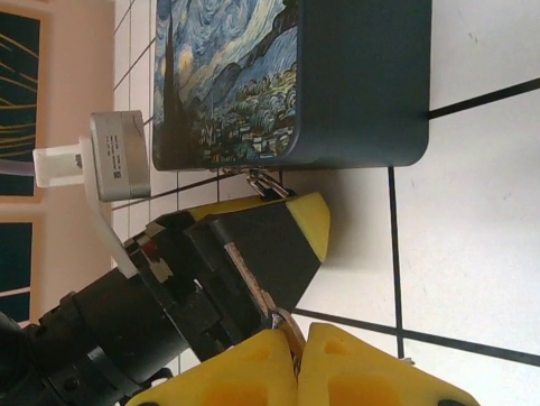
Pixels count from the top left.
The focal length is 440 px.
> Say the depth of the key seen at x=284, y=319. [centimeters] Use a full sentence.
The depth of the key seen at x=284, y=319 is 9.2 centimeters.
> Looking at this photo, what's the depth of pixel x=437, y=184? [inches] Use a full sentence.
Pixel x=437, y=184 lies at roughly 7.6 inches from the camera.
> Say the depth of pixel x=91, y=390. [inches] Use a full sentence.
Pixel x=91, y=390 appears at a camera distance of 8.5 inches.
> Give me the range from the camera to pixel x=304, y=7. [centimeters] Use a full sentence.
Looking through the camera, pixel x=304, y=7 is about 15.7 centimeters away.
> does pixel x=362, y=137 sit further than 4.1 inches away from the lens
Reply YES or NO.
YES
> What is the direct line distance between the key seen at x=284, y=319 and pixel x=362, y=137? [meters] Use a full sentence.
A string stretched from the key seen at x=284, y=319 to pixel x=362, y=137 would measure 0.103 meters.
